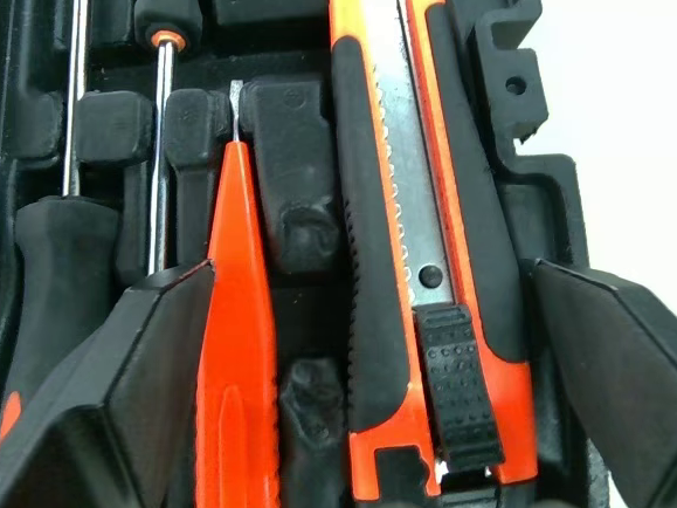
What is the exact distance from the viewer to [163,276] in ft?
0.283

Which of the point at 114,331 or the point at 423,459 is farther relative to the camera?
the point at 423,459

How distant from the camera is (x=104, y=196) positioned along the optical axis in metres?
0.124

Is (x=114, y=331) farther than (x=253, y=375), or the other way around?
(x=253, y=375)

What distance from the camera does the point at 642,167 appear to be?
0.446ft

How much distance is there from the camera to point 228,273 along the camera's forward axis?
0.356 ft

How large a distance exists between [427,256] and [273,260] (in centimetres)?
3.7

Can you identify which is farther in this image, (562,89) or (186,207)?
(562,89)

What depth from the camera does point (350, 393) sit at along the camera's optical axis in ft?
0.311

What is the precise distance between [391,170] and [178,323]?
0.196ft

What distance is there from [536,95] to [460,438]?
81 millimetres

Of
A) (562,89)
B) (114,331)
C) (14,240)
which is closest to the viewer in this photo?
(114,331)

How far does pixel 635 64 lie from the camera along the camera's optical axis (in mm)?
143

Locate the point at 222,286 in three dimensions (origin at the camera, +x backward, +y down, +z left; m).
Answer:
(-0.108, 0.007, 0.027)

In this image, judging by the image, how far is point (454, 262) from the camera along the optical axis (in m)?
0.103

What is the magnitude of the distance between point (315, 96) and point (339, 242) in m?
0.039

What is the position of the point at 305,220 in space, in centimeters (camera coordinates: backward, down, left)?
(-11.3, -0.8, 0.8)

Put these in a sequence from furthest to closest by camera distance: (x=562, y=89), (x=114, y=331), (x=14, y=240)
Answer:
(x=562, y=89) → (x=14, y=240) → (x=114, y=331)

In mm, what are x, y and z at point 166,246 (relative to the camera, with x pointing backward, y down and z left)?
(-118, -2, 44)

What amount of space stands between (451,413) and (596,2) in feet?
0.462

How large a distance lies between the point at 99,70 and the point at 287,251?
0.274 feet

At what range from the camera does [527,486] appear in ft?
0.302

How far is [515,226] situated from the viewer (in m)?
0.108
